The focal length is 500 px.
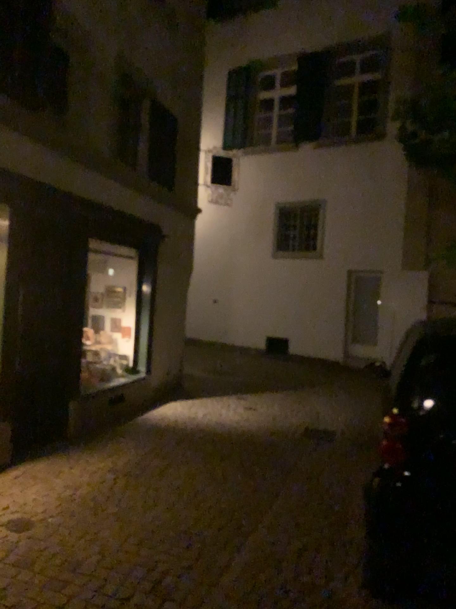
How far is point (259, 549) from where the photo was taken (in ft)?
10.6

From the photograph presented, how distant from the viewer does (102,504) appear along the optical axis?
12.0ft

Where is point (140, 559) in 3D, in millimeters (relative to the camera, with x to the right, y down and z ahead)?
(-523, 1569, 3006)

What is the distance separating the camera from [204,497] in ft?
13.0

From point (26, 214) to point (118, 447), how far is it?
7.75ft

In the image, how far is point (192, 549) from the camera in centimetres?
317

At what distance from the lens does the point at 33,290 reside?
450 centimetres

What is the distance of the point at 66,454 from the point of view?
15.0 ft

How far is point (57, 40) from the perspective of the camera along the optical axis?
14.3ft

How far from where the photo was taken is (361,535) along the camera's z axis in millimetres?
3514

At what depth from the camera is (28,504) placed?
11.6ft

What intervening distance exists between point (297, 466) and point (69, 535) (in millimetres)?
2353

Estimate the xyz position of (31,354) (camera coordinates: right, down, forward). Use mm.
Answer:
(-1772, 511, 4512)

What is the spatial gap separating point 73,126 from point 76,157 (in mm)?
282

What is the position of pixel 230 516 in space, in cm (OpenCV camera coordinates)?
(2, 160, 368)
